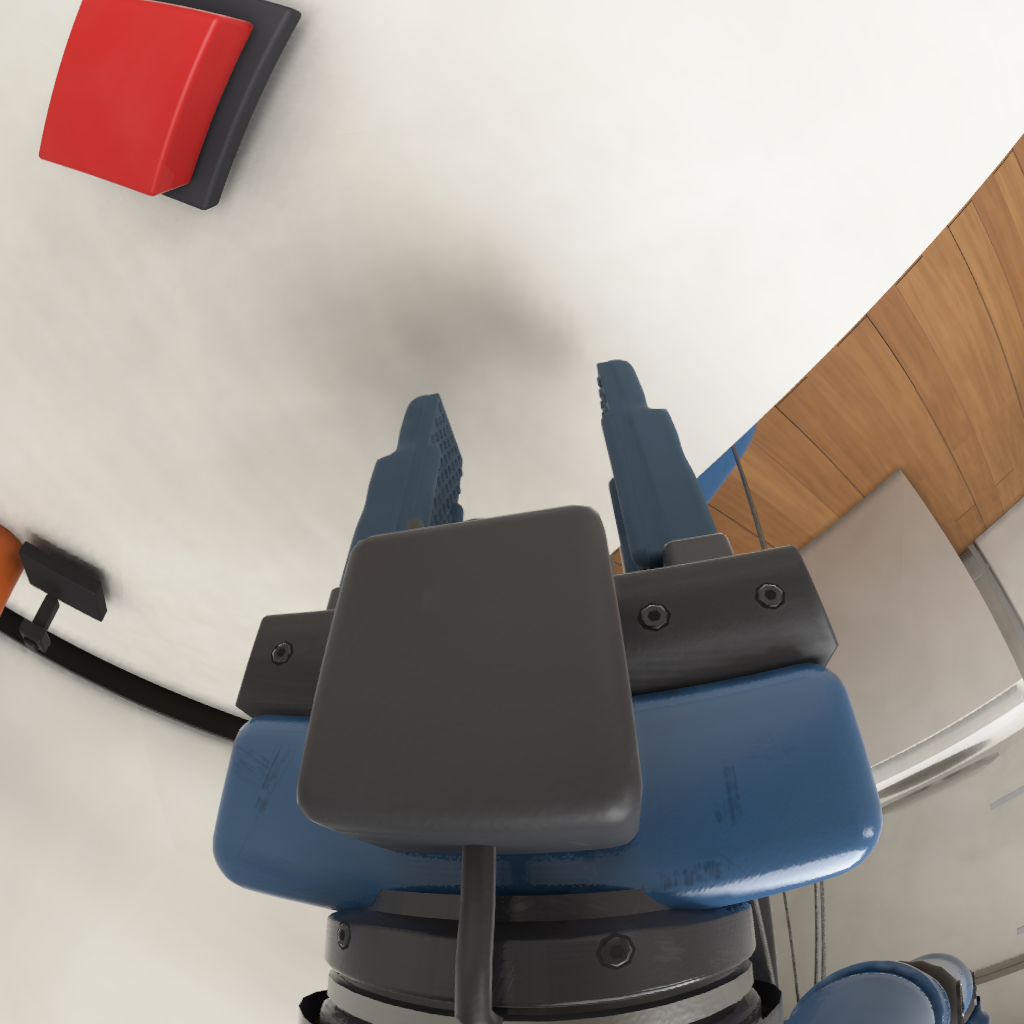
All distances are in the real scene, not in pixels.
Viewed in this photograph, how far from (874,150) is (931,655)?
5.266 ft

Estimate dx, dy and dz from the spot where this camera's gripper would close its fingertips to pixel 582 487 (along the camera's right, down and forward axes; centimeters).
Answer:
(2.9, 1.9, 8.1)

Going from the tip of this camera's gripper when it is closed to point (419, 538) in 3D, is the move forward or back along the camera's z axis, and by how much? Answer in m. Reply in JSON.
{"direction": "back", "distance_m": 0.097}

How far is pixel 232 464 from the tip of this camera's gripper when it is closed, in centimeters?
16.1

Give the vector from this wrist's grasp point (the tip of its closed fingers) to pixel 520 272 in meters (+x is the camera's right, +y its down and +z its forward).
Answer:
(-0.001, -0.054, 0.009)

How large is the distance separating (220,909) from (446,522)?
20.63 inches

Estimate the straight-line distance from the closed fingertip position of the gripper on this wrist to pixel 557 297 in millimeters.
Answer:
51

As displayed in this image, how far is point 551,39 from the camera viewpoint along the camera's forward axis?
0.343ft

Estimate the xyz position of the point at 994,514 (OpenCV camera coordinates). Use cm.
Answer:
(230.6, 1.2, 159.0)

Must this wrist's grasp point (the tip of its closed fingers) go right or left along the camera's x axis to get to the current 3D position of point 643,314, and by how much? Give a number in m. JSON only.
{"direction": "right", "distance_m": 0.046}

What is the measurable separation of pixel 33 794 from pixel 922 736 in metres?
1.881

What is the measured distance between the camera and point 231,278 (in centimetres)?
15.8

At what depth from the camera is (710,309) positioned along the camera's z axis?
17.1 centimetres

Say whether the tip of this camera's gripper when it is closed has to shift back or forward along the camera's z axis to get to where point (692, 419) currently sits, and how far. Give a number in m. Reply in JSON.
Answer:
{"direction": "forward", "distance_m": 0.052}

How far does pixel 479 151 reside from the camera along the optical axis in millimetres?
133

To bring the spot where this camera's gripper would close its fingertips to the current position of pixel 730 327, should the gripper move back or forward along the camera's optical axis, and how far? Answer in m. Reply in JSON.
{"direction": "forward", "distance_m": 0.021}

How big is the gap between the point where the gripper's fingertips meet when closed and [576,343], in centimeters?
4.9

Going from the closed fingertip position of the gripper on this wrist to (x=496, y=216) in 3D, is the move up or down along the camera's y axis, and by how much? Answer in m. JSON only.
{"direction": "up", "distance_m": 0.069}

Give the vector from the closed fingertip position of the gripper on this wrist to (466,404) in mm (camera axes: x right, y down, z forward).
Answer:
(-23, -14, 49)

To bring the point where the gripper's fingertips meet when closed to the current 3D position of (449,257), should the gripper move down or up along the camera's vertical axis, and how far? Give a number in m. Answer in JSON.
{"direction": "up", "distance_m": 0.059}
